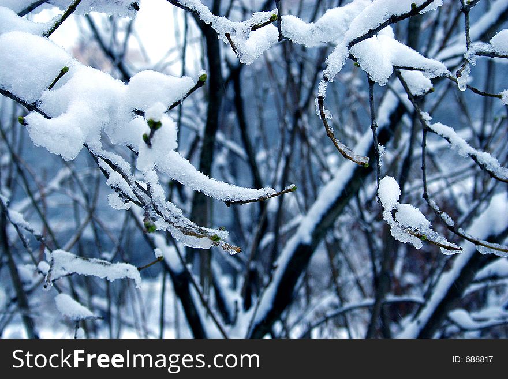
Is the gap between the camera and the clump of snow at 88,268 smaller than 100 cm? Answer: Yes
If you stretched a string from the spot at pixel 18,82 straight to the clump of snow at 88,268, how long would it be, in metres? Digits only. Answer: 0.263
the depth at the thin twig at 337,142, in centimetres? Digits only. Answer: 53.6
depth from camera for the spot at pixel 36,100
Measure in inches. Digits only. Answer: 20.4
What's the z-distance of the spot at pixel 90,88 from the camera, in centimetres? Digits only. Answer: 52.1
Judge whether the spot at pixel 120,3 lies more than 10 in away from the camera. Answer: Yes
